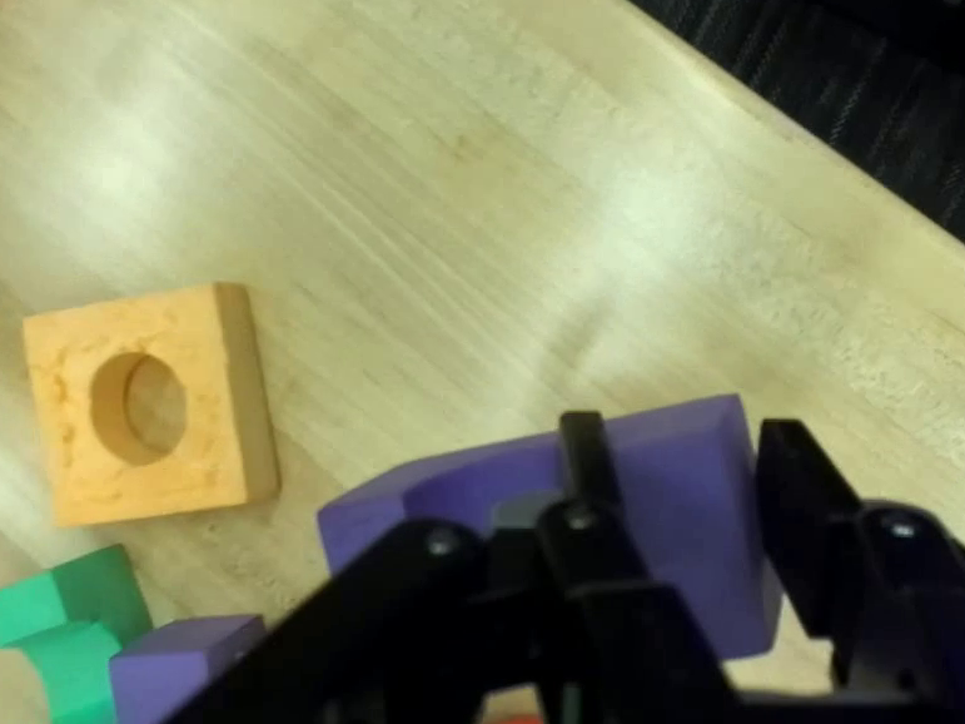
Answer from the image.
1. At what distance from the camera does the orange block at <119, 480> appear? Roughly is fine.
0.31 m
2. How wide is the orange block at <119, 480>, so I know how far to open the claw? Roughly is fine.
0.08 m
3. What depth does the camera see the purple block at <681, 445> at? Roughly is fine.
0.15 m
